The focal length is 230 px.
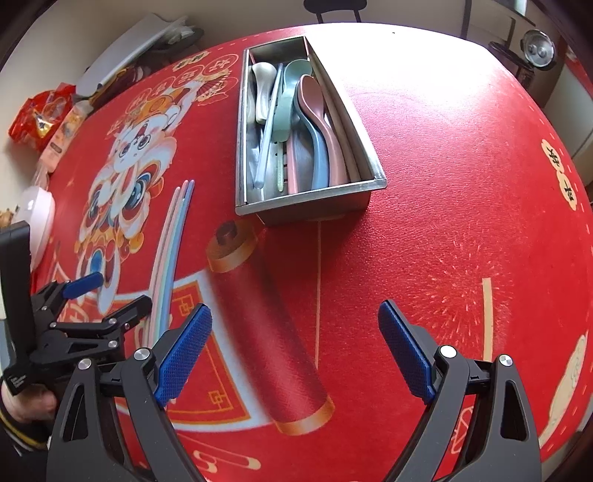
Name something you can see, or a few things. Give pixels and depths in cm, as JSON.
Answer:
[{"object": "metal tray", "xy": [308, 194], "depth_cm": 13.6}]

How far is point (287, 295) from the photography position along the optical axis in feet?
0.525

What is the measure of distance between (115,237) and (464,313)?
362 millimetres

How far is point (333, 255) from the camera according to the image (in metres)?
0.162

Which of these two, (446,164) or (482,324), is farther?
(446,164)

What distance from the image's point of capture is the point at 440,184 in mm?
161

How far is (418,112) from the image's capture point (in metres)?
0.189

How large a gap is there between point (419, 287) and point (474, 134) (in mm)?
189

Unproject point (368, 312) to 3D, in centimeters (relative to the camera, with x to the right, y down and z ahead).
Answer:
(5.2, 4.5, 14.5)

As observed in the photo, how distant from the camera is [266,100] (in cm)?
22.0

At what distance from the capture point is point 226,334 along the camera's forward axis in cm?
16.0

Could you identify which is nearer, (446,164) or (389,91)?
(446,164)

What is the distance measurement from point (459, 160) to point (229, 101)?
0.279 meters

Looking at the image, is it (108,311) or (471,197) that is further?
(108,311)

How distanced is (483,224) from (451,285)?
0.215 ft

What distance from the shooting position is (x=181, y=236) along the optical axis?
0.194 metres

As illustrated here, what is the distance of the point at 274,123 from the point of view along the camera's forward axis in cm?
18.9

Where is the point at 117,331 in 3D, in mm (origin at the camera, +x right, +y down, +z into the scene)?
(-129, 62, 124)
